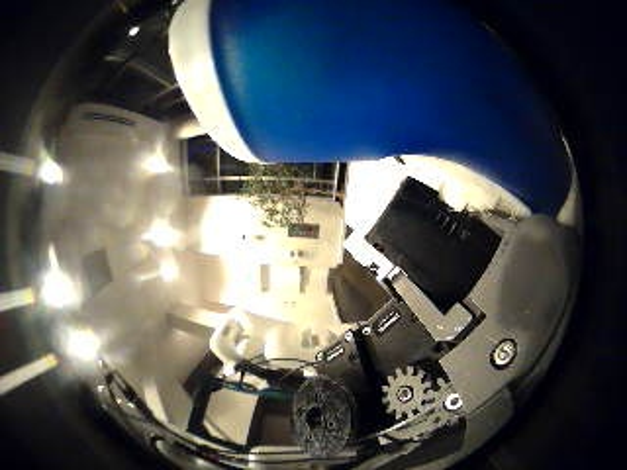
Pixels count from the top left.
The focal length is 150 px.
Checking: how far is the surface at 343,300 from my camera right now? 3310 millimetres or so.
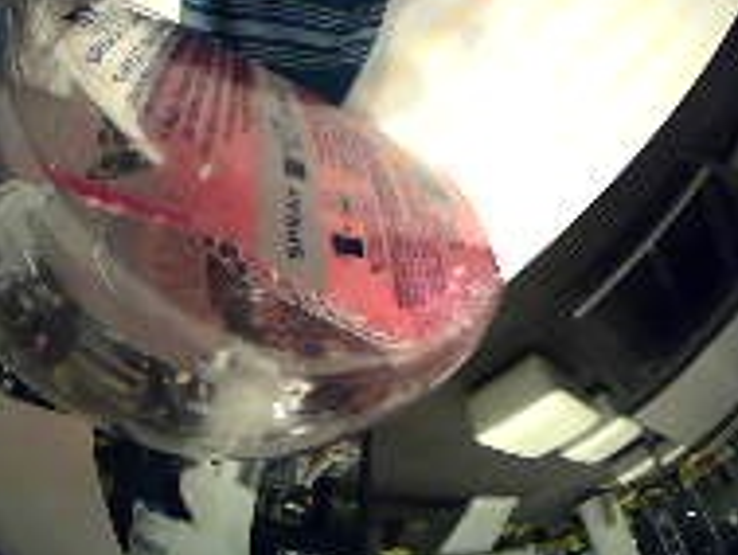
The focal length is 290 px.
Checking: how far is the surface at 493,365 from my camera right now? 1383 millimetres or so.
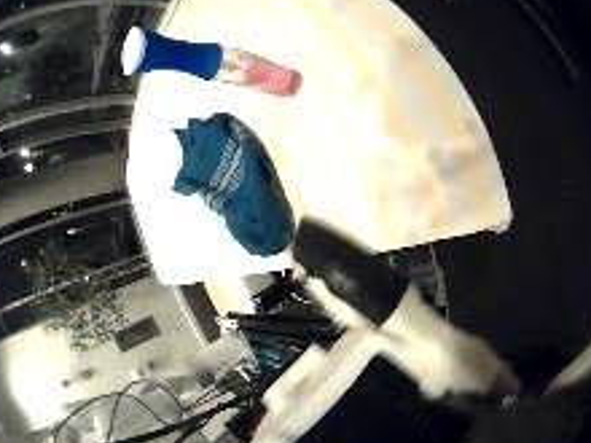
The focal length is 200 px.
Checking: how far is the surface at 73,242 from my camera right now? 1936 millimetres or so.
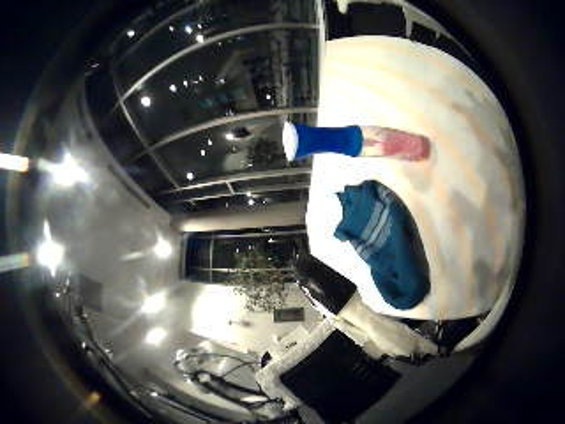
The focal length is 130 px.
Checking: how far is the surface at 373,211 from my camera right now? 303 millimetres or so.
